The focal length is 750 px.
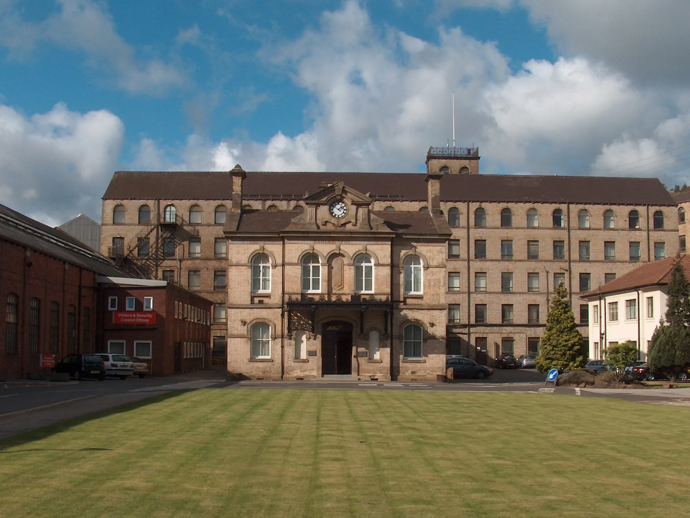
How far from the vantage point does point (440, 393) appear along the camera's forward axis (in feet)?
92.0

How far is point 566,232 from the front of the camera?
76250mm

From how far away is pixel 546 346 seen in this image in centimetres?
4319

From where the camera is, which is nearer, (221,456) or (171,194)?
(221,456)

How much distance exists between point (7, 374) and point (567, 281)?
5426 cm

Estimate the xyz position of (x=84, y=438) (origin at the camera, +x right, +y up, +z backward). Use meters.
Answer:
(-4.80, -3.30, -13.80)

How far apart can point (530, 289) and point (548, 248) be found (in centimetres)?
467

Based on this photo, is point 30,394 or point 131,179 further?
point 131,179

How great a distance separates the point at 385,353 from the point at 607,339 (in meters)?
25.3

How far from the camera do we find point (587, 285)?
7588 cm

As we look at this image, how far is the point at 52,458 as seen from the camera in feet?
38.5

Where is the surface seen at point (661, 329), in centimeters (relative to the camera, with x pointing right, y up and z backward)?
(1870, -417, -4441)

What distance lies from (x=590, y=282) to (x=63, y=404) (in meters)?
63.9

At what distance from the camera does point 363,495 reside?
9.72 meters

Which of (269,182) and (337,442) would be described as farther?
(269,182)

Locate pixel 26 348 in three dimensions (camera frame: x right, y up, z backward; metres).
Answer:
(-17.40, -4.90, -40.97)

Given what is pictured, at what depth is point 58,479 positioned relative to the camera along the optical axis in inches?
402

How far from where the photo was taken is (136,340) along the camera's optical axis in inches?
1924

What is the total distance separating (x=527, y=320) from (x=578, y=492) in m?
66.2

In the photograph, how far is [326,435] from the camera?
14.8 meters

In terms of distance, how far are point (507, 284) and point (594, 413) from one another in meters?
55.7

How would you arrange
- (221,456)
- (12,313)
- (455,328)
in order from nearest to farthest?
1. (221,456)
2. (12,313)
3. (455,328)

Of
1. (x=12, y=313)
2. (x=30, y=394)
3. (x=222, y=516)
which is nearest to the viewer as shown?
(x=222, y=516)
